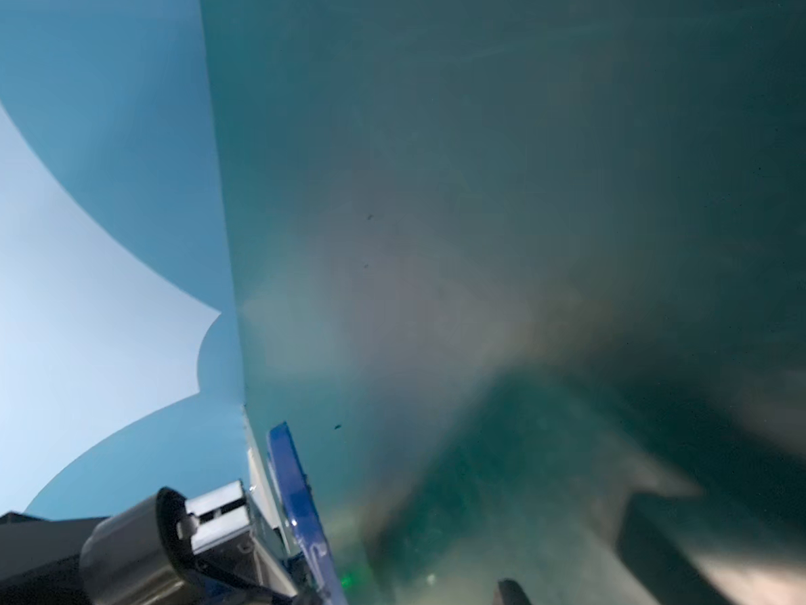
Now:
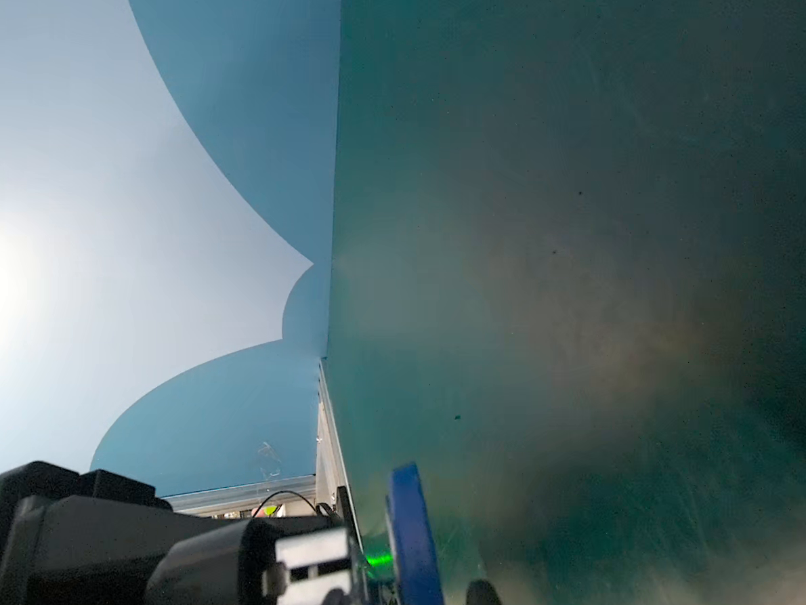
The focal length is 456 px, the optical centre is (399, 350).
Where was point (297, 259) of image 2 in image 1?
[203, 311]
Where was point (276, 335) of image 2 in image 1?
[195, 388]
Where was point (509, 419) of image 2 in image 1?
[370, 418]
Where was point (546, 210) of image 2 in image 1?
[361, 235]
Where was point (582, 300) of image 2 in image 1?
[392, 304]
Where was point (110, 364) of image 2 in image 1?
[12, 448]
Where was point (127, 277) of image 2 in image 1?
[22, 353]
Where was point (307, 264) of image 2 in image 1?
[214, 315]
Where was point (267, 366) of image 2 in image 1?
[188, 421]
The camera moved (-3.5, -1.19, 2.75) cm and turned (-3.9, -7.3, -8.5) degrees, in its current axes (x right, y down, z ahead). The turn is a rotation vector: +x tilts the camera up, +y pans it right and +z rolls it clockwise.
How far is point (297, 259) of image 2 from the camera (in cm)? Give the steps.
Match in image 1: (203, 311)
Lens distortion: small
Without the rotation = (203, 311) rotated by (3.9, 7.3, 8.5) degrees = (277, 259)
Disparity in x = 277 − 297 = -20 px
Pixels from centre = 277 − 399 = -122 px
Depth = (focal length × move right − pixels from centre × move ahead) / disparity = (456 × (-3.5) − (-122) × 2.75) / (-20) = (-1596 − (-335.5)) / (-20) = -1260.5 / (-20) = 63.0 cm
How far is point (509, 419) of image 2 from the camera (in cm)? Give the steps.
Match in image 1: (370, 418)
Lens distortion: small
Without the rotation = (370, 418) rotated by (3.9, 7.3, 8.5) degrees = (421, 386)
Disparity in x = 421 − 509 = -88 px
Pixels from centre = 421 − 399 = 22 px
Depth = (focal length × move right − pixels from centre × move ahead) / disparity = (456 × (-3.5) − 22 × 2.75) / (-88) = (-1596 − 60.5) / (-88) = -1656.5 / (-88) = 18.8 cm
